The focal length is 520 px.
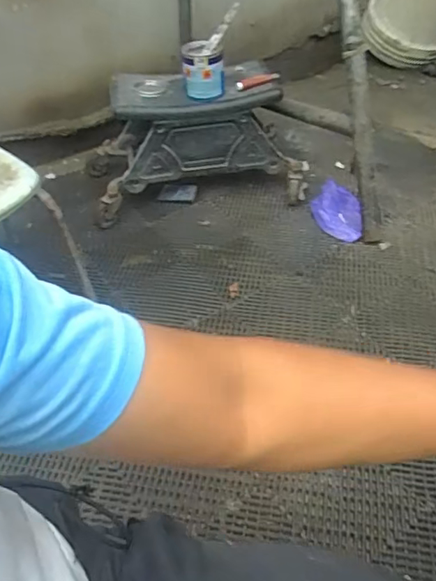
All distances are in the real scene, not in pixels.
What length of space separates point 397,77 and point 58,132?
145.2 cm

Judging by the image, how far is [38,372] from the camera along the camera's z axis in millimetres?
252

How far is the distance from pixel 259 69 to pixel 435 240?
68.4cm

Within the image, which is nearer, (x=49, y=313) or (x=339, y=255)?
(x=49, y=313)

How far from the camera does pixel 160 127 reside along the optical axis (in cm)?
135.7

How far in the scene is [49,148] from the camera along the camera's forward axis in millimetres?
1996

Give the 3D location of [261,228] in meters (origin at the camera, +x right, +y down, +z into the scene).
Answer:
(0.123, -0.178, 1.464)

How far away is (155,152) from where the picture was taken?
1409 mm

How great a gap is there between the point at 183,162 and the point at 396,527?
1013 mm

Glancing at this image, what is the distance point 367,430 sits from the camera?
14.09 inches

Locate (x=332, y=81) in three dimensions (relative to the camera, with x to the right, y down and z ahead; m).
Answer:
(0.489, -0.895, 2.185)

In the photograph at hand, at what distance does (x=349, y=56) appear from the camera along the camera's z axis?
1.175 m

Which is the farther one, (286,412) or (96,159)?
(96,159)

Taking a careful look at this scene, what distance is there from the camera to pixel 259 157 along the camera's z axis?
1489 mm

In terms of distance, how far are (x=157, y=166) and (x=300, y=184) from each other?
0.416m

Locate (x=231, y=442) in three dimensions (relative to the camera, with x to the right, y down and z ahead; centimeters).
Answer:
(0.9, 9.6, 33.4)

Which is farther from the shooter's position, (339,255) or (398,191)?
(398,191)

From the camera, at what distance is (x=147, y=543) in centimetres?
51.8

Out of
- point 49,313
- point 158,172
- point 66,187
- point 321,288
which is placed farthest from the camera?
point 66,187

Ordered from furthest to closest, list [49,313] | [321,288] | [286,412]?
[321,288] > [286,412] > [49,313]

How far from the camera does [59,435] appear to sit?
272 millimetres

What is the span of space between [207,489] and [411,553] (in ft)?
1.156
